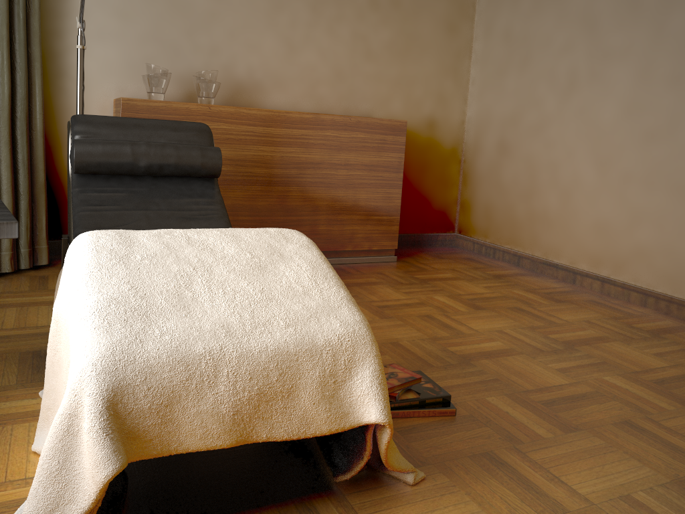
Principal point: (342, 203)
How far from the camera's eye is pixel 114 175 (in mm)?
2327

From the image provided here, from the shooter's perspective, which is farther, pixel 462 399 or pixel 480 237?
pixel 480 237

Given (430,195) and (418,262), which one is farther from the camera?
(430,195)

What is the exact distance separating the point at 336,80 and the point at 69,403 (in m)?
3.12

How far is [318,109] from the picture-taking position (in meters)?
3.87

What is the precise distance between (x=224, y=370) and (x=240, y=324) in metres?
0.11

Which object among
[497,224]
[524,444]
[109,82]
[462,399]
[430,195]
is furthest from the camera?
[430,195]

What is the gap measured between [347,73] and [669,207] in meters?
2.08

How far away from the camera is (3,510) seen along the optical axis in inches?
46.4

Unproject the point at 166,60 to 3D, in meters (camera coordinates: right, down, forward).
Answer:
(-1.02, -0.83, 3.42)

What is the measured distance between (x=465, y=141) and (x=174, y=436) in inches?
144

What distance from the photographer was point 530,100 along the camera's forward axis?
150 inches

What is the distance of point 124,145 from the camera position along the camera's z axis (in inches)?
89.3

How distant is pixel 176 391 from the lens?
1.08 meters

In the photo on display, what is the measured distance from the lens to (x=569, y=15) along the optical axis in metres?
3.53

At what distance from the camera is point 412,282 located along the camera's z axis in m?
3.26

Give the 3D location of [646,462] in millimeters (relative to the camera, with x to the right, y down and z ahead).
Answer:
(785, 666, 1525)

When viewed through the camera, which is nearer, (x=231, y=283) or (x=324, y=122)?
(x=231, y=283)

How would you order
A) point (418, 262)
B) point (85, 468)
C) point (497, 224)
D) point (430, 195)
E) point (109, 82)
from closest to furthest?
1. point (85, 468)
2. point (109, 82)
3. point (418, 262)
4. point (497, 224)
5. point (430, 195)

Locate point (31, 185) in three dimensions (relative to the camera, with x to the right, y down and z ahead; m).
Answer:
(-1.57, -0.09, 2.97)

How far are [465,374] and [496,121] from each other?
8.11 feet

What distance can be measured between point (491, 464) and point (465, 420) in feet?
0.74

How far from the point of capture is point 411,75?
4147mm
